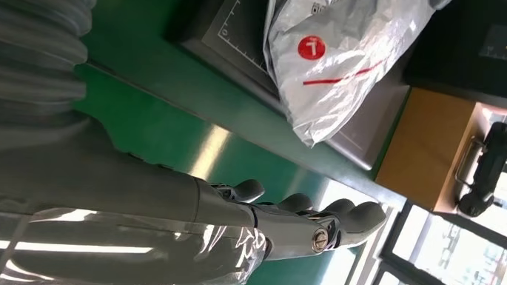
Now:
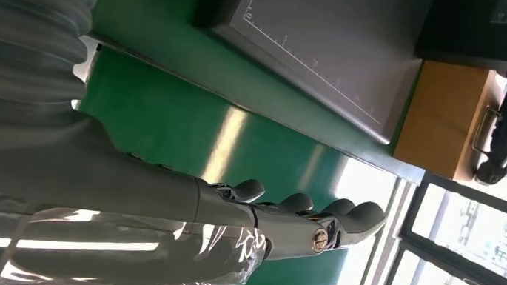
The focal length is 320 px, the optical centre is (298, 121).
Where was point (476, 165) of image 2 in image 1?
[458, 196]
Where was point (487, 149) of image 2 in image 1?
[470, 181]
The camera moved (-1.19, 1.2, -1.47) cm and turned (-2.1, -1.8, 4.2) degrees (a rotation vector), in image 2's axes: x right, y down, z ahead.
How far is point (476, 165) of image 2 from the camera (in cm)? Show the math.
In image 1: (458, 196)
Lens distortion: small
Corrected for the turn = (458, 196) rotated by (2.1, 1.8, -4.2) degrees = (474, 173)
Disparity in y = 173 - 165 = 8 px, too small to triangulate
Estimated depth: about 65.6 cm
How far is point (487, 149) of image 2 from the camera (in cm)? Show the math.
In image 1: (470, 181)
Lens distortion: small
Corrected for the turn = (470, 181) rotated by (2.1, 1.8, -4.2) degrees = (486, 157)
Disparity in y = 157 - 149 = 8 px, too small to triangulate
Estimated depth: about 64.8 cm
